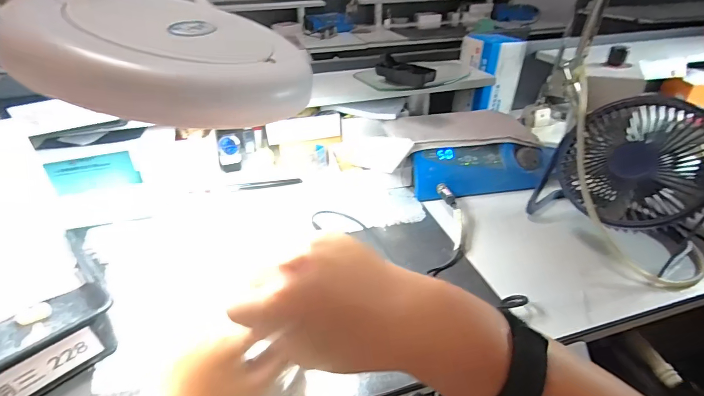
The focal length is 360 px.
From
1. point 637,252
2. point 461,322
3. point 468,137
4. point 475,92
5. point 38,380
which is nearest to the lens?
point 461,322

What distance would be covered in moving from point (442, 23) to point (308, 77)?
232.2cm

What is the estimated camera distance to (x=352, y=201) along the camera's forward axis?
1.949 feet

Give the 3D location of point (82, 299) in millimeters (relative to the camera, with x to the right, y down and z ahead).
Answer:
(-323, 121, 435)

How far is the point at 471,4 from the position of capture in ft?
7.408

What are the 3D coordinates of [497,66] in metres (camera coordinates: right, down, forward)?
(0.296, -0.267, 0.740)

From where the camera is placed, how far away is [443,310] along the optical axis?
22.7 cm

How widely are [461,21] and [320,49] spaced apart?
1.092 meters

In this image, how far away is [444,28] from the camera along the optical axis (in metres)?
2.365

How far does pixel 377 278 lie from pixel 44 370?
1.064 ft

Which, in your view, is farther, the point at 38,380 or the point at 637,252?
the point at 637,252

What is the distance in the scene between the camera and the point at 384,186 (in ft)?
1.987

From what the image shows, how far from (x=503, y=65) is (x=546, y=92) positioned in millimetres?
118

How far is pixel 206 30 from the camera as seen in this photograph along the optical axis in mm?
305

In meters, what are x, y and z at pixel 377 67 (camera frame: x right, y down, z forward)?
(0.047, -0.238, 0.662)

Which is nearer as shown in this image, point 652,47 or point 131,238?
point 131,238

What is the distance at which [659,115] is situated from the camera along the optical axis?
459mm

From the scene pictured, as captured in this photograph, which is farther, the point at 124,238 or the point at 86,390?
the point at 124,238

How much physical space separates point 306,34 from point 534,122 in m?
1.476

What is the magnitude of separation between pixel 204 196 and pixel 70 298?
230 mm

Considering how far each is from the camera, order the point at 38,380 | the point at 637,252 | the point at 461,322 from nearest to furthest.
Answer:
the point at 461,322 → the point at 38,380 → the point at 637,252

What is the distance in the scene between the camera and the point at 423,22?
2300mm

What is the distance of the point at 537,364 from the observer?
8.78 inches
